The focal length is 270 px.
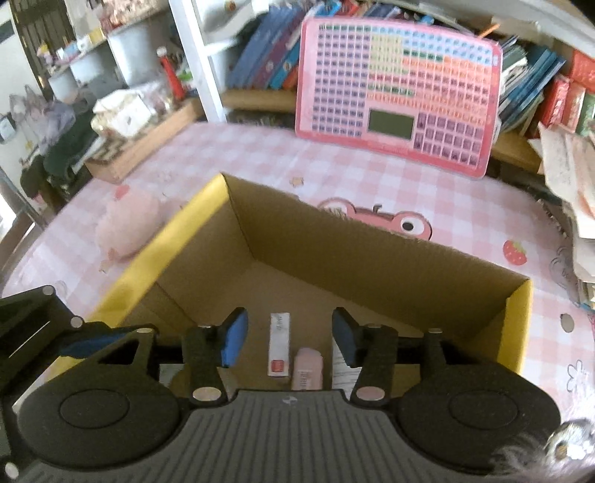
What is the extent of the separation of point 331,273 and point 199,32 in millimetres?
512

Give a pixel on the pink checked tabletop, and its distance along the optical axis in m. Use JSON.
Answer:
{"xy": [260, 163], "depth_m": 0.426}

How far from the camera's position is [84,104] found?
0.541m

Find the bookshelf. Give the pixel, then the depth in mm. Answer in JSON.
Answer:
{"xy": [260, 62], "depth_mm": 486}

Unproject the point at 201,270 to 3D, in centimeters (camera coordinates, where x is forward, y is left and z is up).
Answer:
(23.4, 7.5, -2.0)

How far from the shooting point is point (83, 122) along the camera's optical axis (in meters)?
0.532

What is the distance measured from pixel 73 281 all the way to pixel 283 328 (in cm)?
35.0

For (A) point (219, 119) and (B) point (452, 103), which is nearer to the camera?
(B) point (452, 103)

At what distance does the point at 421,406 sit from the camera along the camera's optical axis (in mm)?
48

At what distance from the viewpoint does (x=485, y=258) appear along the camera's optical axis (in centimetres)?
26.4

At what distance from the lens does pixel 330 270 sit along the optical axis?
23.2 centimetres

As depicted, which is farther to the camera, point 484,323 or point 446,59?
point 446,59

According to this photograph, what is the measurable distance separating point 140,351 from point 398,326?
0.222 meters

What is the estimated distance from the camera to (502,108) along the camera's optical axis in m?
0.314

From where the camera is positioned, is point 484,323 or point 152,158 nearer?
point 484,323

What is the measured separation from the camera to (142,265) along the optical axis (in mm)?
178

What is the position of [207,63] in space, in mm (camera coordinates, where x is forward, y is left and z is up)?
(453, 161, 370)

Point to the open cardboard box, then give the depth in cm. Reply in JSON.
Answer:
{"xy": [334, 242], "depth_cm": 19.9}

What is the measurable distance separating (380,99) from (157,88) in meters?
0.526

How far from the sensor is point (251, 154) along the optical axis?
0.448 m
